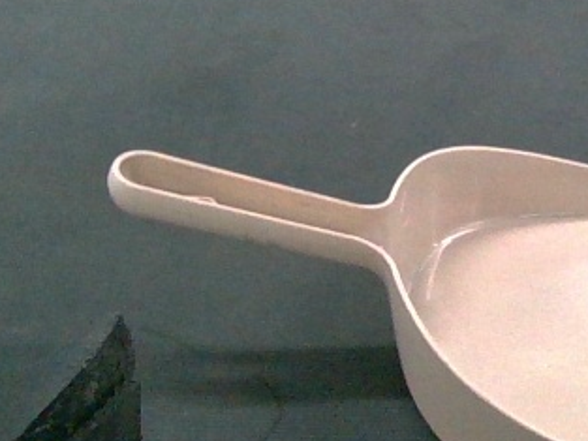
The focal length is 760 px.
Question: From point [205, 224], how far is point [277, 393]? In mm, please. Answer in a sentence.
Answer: A string stretched from point [205, 224] to point [277, 393] would measure 84 millimeters.

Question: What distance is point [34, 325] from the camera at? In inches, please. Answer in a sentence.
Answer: The distance from the camera to point [34, 325] is 15.8 inches.

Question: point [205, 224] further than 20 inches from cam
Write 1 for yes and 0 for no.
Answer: 0

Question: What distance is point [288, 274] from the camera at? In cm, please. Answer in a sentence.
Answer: The distance from the camera to point [288, 274] is 42.5 centimeters.

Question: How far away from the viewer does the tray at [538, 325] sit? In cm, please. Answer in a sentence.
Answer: The tray at [538, 325] is at a depth of 38.5 centimeters.

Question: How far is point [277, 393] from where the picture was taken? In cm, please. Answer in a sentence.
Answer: Point [277, 393] has a depth from the camera of 35.9 centimeters.

